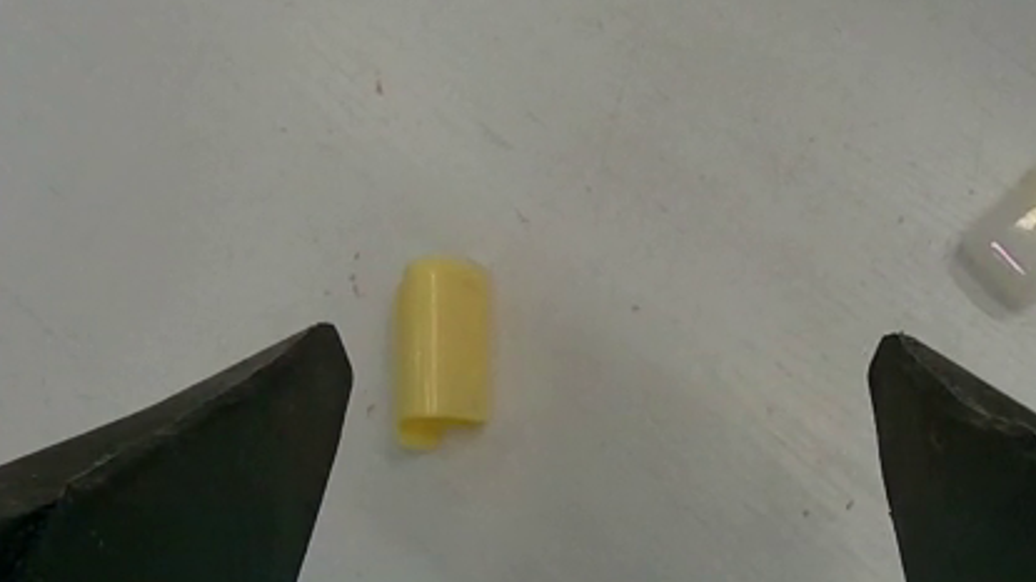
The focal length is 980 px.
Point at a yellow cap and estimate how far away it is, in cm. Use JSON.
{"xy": [443, 295], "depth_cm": 23.6}
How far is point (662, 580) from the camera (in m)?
0.231
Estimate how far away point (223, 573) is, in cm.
10.8
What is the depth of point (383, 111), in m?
0.271
